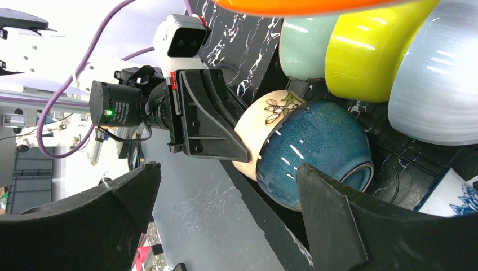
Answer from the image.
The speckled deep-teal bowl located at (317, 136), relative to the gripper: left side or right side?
Right, that's it.
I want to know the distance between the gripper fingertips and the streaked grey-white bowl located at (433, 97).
Around 13.1 centimetres to the streaked grey-white bowl located at (433, 97).
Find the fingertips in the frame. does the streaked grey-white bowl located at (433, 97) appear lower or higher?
In the frame, the streaked grey-white bowl located at (433, 97) appears higher than the fingertips.
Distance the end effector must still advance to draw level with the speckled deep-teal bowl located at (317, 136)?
5.2 centimetres or so.
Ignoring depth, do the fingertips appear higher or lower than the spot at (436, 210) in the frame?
The fingertips are higher in the frame.
